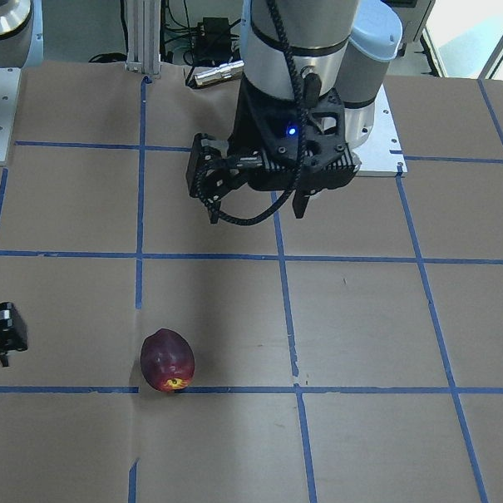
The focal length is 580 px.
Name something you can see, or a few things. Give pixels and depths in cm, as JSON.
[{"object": "aluminium frame post", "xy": [144, 17], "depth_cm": 109.0}]
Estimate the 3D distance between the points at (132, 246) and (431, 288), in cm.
50.6
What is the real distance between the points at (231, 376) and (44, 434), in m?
0.282
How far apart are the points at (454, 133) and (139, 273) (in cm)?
70.6
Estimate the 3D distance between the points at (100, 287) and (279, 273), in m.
0.299
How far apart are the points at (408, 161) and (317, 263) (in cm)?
30.6
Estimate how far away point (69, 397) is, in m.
0.838
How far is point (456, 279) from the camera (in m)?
0.981
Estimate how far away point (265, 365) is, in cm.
88.4
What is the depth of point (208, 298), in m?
0.938
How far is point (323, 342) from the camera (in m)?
0.905
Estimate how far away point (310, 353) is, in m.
0.898
